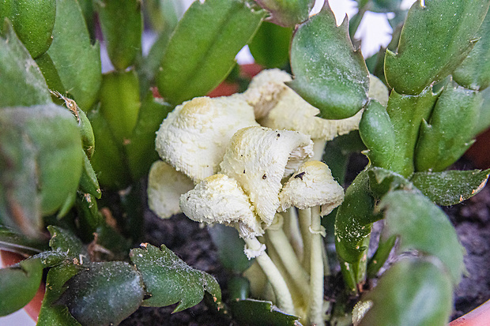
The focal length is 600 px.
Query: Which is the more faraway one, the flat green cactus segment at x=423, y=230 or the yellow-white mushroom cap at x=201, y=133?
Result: yellow-white mushroom cap
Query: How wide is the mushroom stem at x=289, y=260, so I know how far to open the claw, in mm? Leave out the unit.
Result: 6
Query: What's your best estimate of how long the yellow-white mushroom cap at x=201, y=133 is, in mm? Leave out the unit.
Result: 38
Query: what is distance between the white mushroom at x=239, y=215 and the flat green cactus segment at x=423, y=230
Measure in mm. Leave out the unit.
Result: 62
